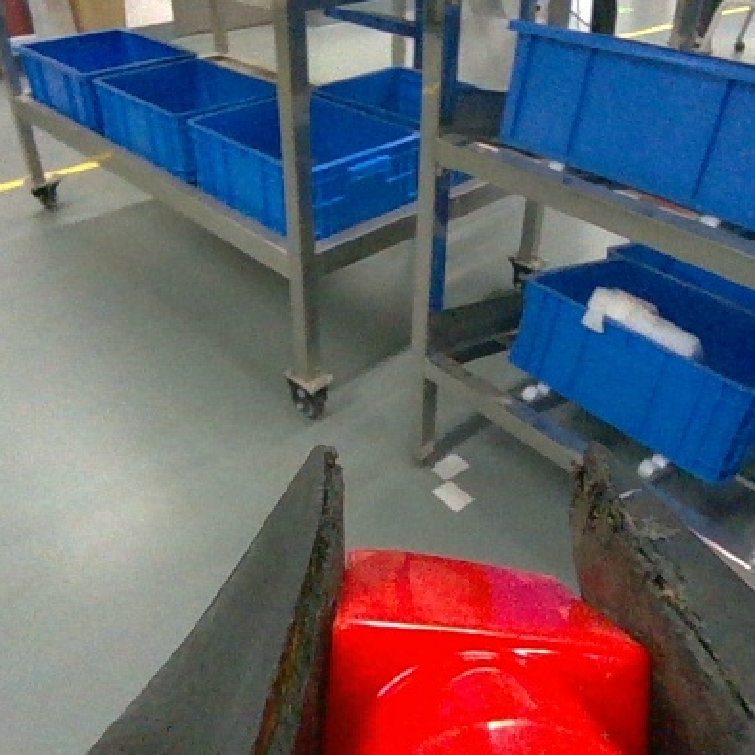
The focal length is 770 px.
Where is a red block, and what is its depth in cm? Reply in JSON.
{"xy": [487, 652], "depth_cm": 7.6}
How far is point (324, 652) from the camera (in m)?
0.069
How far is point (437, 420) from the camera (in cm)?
166.3
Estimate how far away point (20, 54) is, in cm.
222.6
